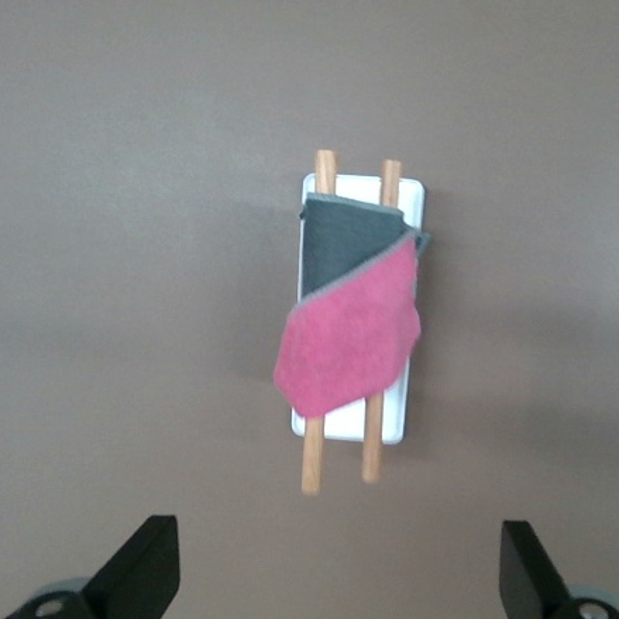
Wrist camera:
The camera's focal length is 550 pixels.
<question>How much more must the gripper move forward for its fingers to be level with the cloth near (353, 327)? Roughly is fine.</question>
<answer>Roughly 22 centimetres.</answer>
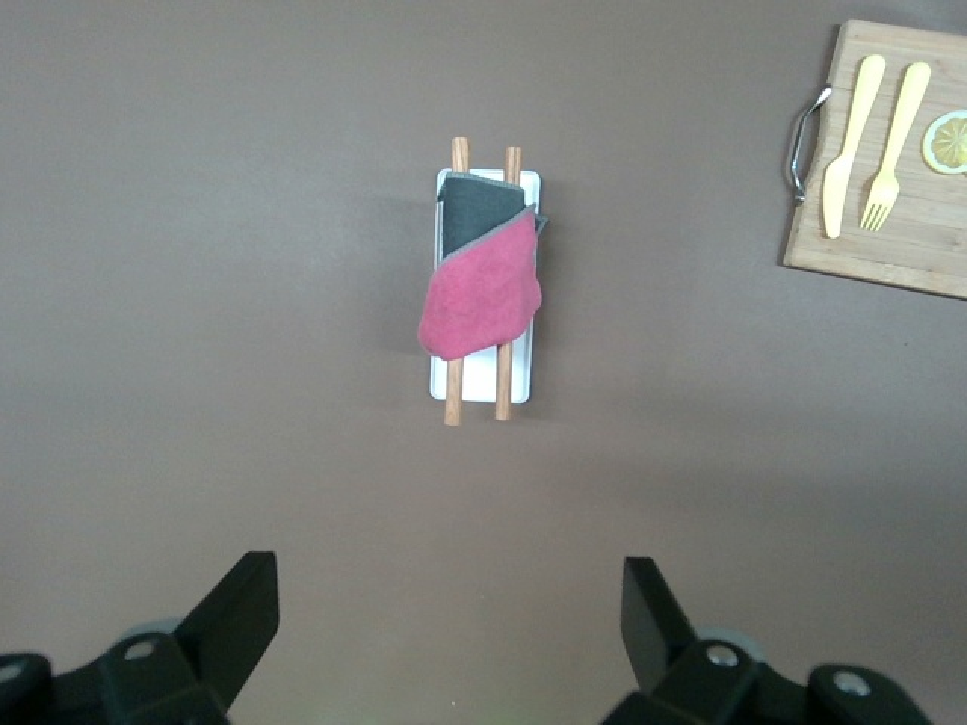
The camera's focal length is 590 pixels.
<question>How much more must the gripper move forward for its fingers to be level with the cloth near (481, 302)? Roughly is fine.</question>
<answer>Roughly 34 centimetres.</answer>
